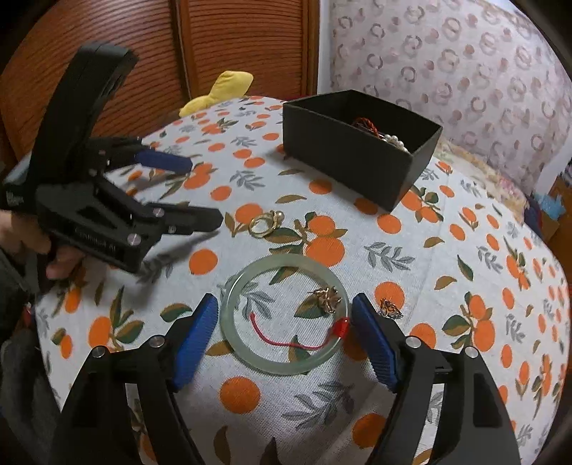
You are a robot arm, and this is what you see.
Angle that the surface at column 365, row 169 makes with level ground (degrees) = 88
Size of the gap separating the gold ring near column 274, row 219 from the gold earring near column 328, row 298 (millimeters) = 53
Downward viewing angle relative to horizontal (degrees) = 50
